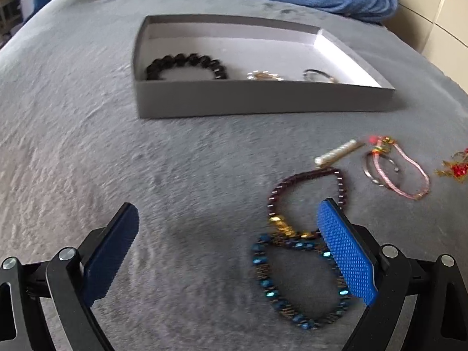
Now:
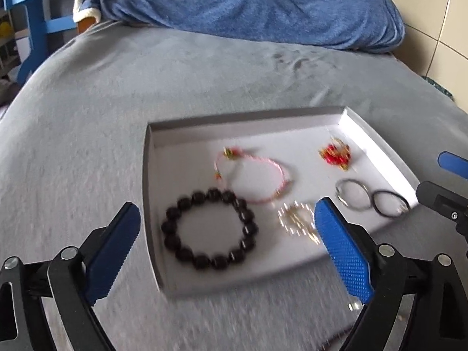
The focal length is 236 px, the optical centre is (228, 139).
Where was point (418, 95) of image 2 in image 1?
[402, 54]
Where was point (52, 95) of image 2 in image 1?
[63, 15]
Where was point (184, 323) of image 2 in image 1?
[151, 137]
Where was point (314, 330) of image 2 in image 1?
[282, 163]
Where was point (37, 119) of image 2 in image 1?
[48, 29]
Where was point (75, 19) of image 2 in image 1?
out of view
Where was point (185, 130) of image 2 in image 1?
[178, 24]
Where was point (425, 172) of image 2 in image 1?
[399, 94]
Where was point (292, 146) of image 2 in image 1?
[269, 47]
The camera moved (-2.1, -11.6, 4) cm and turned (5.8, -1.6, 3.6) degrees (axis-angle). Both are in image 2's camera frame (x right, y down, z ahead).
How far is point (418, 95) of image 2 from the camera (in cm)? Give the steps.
Same point in image 1: (402, 54)
Lens distortion: too large to triangulate
Depth by eye ≈ 54.4 cm
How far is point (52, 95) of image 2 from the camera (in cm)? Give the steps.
Same point in image 1: (63, 15)
Lens distortion: too large to triangulate
Depth by eye ≈ 33.7 cm
